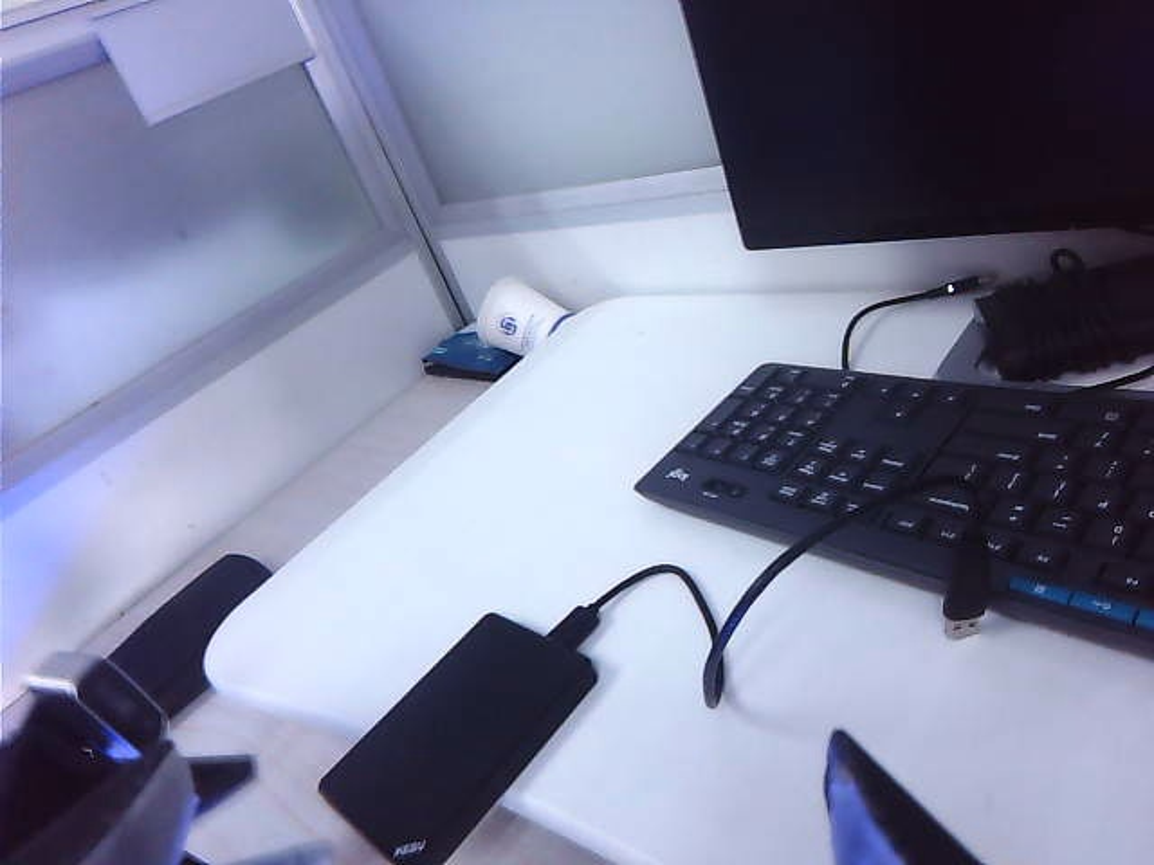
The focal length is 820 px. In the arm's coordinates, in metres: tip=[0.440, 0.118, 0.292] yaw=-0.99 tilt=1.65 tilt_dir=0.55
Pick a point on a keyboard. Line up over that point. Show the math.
Keyboard: pixel (938, 467)
Going straight down, the gripper lands: below the picture
Offset right in the picture: about 0.127 m
Offset up in the picture: about 0.281 m
Picture right, in the arm's axes = (cos(yaw), sin(yaw)) = (cos(-0.99), sin(-0.99)) = (0.549, -0.836)
Picture up, in the arm's axes = (-sin(yaw), cos(yaw)) = (0.836, 0.549)
Move = offset right * picture right + offset up * picture up = 0.127 * (0.549, -0.836) + 0.281 * (0.836, 0.549) = (0.305, 0.048) m
Target = tip + move = (0.440, 0.118) + (0.305, 0.048) = (0.745, 0.166) m
Distance to move = sqrt(0.305^2 + 0.048^2) = 0.309 m
Lined up before the move (within 0.02 m)? 0.309 >= 0.02, so no
